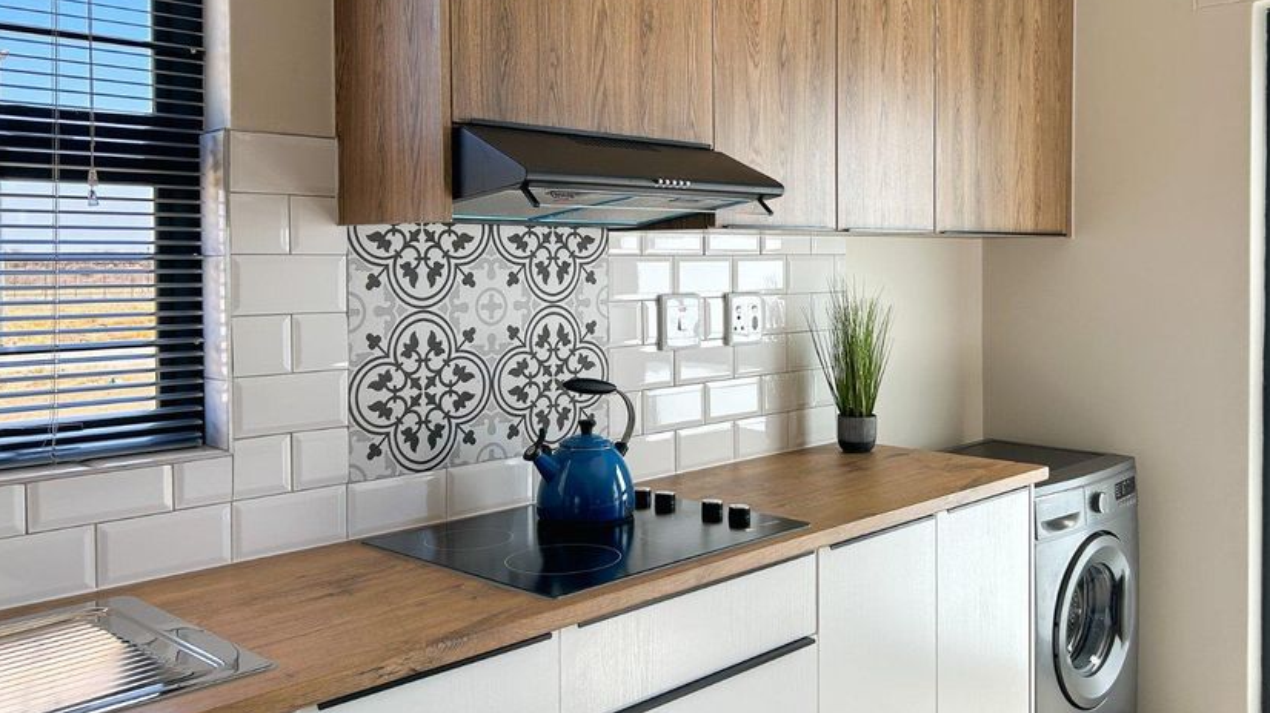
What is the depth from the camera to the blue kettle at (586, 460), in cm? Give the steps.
Edge pixels: (581, 377), (581, 526)
Physical size parallel to the image plane ≈ 28.8 cm
Size in the image = 526 − 377 = 149 px
Focal length ≈ 1120 px
Depth = focal length × physical size / size in the image = 1120 × 28.8 / 149 = 216.5 cm
